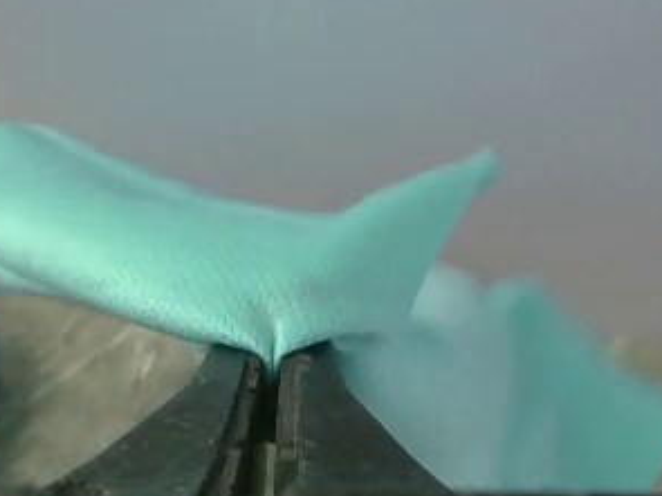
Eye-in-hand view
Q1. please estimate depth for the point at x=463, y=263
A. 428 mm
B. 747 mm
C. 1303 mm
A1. B.

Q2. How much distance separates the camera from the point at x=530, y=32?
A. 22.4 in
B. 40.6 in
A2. A.

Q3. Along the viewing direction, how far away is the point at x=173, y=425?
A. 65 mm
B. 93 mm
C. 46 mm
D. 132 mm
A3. B.

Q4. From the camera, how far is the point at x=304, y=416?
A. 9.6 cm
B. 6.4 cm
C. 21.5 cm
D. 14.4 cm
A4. A.

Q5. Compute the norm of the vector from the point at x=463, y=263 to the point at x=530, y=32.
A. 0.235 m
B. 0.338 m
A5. A.

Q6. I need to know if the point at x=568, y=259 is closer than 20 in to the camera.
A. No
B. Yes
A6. A.

